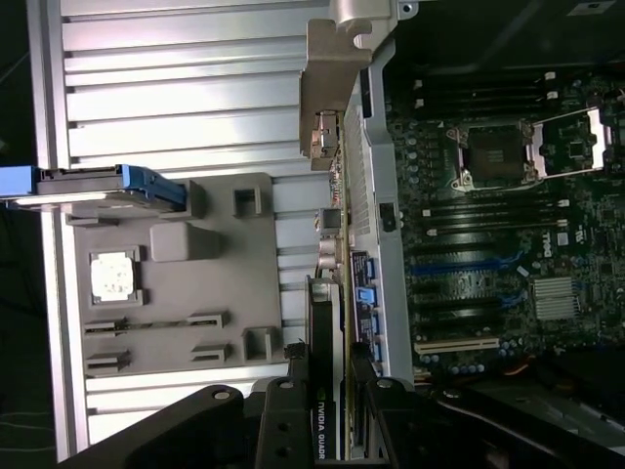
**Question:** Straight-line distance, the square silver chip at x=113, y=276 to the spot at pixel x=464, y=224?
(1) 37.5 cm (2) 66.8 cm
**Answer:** (1) 37.5 cm

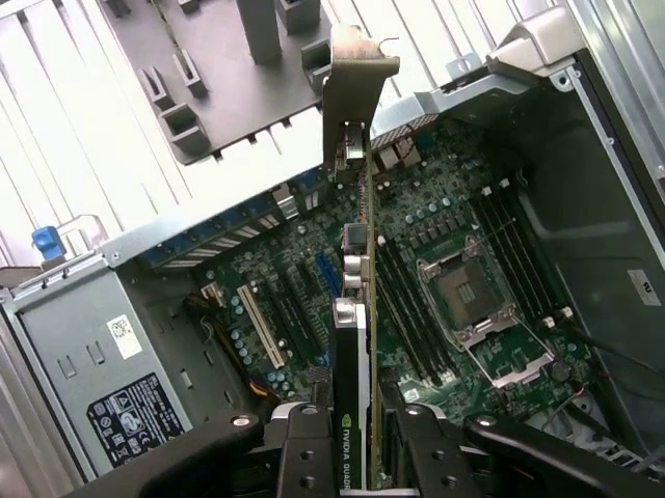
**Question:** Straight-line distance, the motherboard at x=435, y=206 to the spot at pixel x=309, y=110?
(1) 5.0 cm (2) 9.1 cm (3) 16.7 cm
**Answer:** (3) 16.7 cm

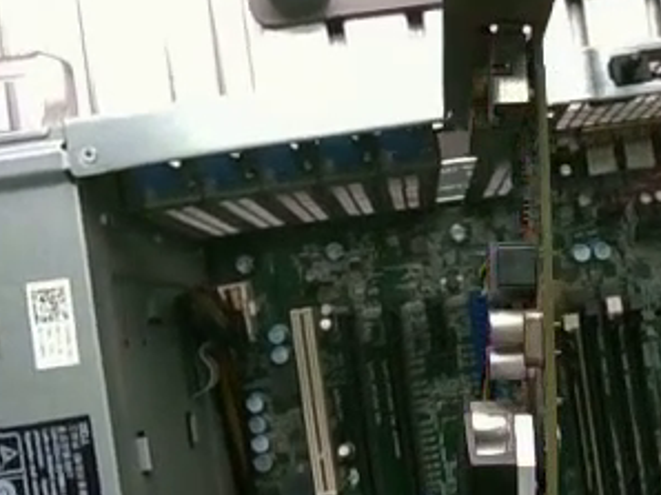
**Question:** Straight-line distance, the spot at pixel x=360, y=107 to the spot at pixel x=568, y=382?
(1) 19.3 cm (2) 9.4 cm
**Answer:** (1) 19.3 cm

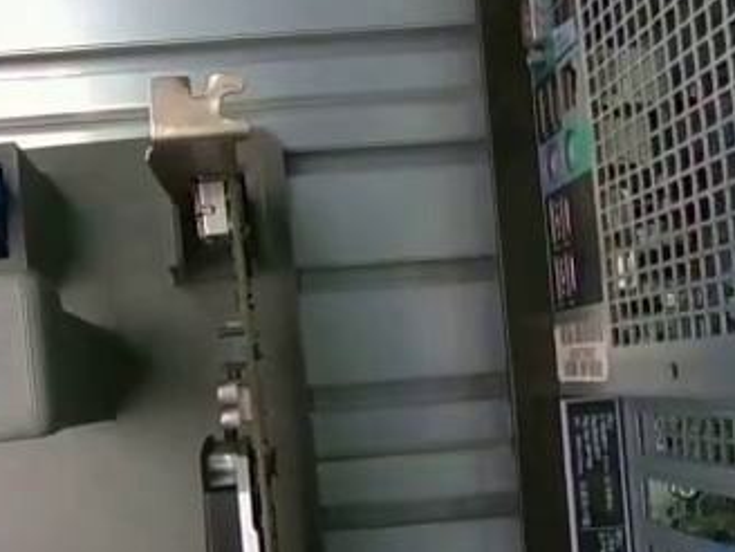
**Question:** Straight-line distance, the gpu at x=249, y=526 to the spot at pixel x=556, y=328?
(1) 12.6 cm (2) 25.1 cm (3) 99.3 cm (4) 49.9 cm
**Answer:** (1) 12.6 cm

